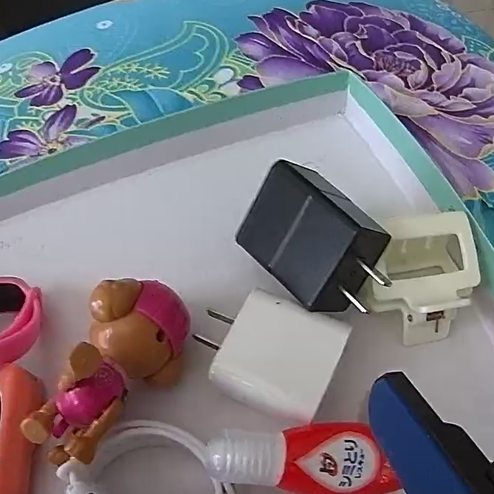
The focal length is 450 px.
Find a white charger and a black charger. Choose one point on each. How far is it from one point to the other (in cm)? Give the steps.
White charger: at (275, 362), depth ≈ 15.5 cm
Black charger: at (303, 229), depth ≈ 16.5 cm
Offset in the image plane ≈ 4.9 cm
Depth offset = 16.5 - 15.5 = 1.0 cm
Distance = √(offset in the image plane² + depth offset²) = √(4.9² + 1.0²) = 5.0 cm
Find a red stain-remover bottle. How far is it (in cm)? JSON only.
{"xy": [332, 458], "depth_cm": 13.2}
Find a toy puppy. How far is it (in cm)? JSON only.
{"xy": [139, 326], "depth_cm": 16.2}
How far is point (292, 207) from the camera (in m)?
0.17
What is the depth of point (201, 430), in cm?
17.1
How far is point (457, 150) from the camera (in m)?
0.22
